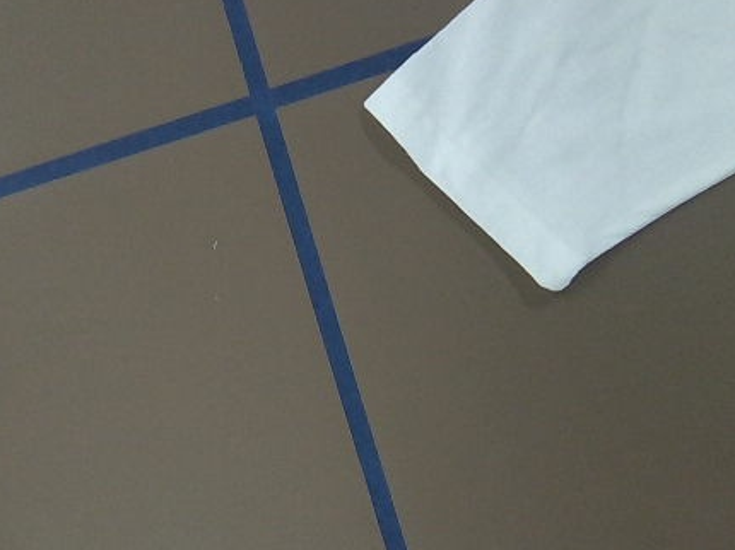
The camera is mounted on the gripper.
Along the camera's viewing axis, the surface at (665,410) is 38 centimeters out.
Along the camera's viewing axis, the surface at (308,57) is 39 centimeters out.
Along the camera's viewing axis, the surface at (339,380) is 39 centimeters out.
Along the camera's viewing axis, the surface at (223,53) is 39 centimeters out.
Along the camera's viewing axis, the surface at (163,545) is 39 centimeters out.
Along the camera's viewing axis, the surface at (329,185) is 39 centimeters out.
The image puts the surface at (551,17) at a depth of 38 centimeters.
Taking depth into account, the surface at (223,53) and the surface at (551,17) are 16 centimeters apart.
